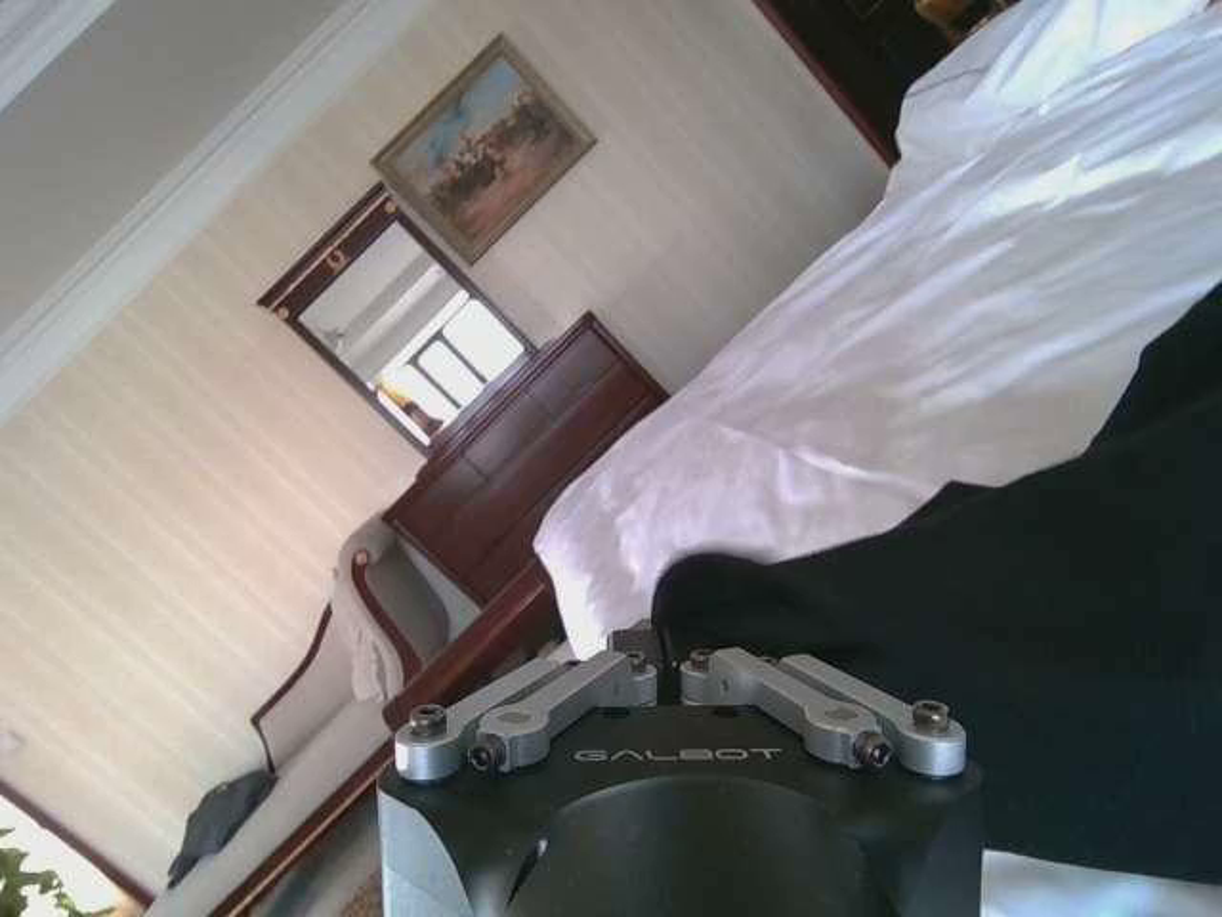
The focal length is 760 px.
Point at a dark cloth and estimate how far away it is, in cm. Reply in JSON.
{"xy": [226, 803], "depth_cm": 293.5}
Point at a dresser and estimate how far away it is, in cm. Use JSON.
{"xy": [493, 472], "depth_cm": 294.8}
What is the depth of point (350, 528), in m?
3.338
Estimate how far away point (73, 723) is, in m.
3.237
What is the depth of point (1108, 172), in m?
0.695
